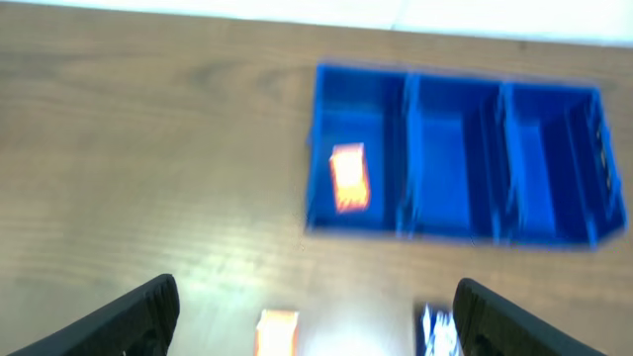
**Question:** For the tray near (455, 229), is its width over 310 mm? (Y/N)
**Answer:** N

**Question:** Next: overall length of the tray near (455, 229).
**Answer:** 28.8 cm

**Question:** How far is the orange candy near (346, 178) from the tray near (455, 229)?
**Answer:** 13.6 cm

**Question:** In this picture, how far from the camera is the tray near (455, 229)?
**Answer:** 35.2 cm

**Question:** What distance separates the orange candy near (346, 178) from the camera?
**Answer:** 33.3 cm

